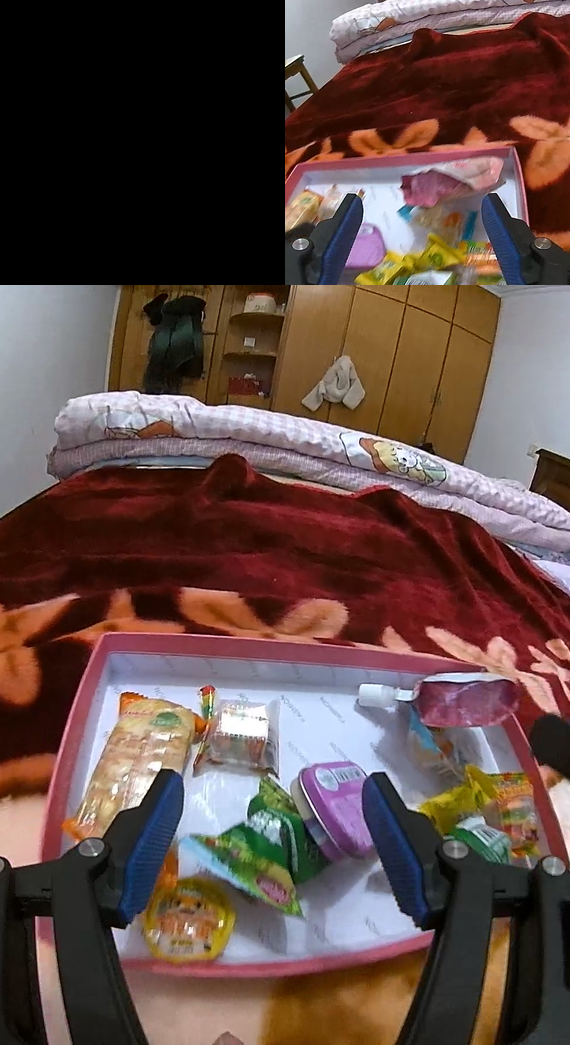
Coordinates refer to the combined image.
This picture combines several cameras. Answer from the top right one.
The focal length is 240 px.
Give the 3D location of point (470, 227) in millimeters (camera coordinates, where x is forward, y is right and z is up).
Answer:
(190, 37, -73)

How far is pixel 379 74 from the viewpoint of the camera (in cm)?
57.8

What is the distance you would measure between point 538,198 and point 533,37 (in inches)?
20.36

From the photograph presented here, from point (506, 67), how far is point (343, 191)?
379 mm

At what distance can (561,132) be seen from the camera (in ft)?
0.840

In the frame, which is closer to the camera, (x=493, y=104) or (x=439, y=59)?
(x=493, y=104)

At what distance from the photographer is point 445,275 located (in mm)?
154

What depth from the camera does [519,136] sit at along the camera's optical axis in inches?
10.88

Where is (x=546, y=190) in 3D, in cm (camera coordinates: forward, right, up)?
(20.3, 11.4, -4.7)

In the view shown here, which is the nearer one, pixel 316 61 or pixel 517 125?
pixel 517 125

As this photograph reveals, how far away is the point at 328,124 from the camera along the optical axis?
16.79 inches

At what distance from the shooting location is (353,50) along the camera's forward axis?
1.016m

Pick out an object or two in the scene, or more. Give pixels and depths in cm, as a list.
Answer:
- box (521, 185): 18.0 cm

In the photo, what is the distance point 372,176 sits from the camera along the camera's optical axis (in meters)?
0.272

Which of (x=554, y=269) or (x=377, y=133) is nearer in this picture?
(x=554, y=269)

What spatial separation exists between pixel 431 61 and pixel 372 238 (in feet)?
1.571

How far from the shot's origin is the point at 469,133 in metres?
0.304

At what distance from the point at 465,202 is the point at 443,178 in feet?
0.203
